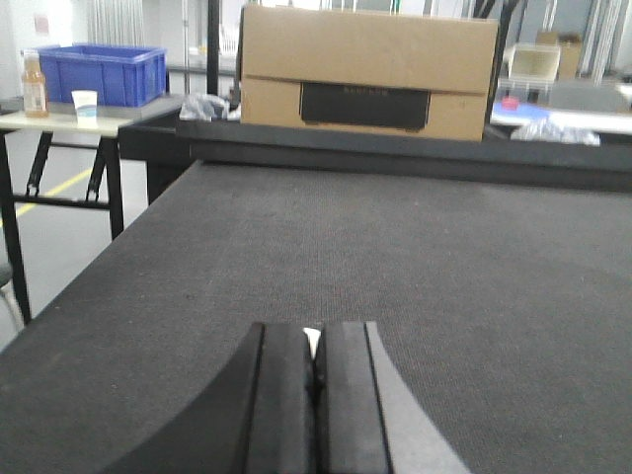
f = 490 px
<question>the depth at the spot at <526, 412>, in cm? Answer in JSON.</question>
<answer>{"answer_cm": 33.3}</answer>
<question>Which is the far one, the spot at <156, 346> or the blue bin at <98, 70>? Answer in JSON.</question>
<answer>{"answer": "blue bin at <98, 70>"}</answer>
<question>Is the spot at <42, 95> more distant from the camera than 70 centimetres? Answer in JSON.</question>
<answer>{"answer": true}</answer>
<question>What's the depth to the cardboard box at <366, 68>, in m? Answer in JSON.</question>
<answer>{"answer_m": 0.917}</answer>
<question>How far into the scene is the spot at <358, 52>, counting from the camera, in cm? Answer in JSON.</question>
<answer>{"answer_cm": 91.0}</answer>
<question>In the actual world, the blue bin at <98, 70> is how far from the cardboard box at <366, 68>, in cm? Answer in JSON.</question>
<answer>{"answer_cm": 91.4}</answer>
